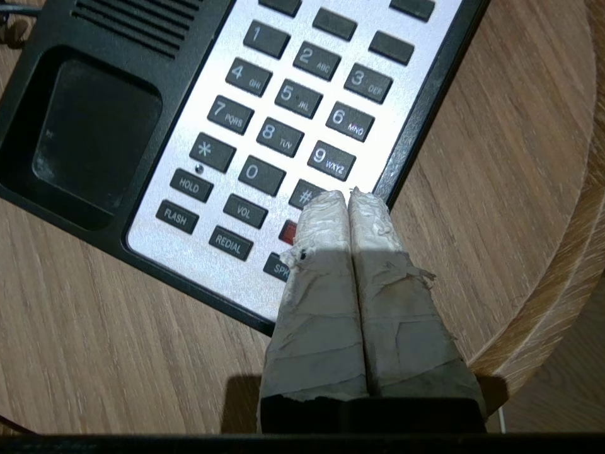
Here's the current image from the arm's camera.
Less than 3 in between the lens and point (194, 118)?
No.
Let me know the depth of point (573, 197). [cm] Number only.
17.3
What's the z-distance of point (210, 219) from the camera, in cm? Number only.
14.7
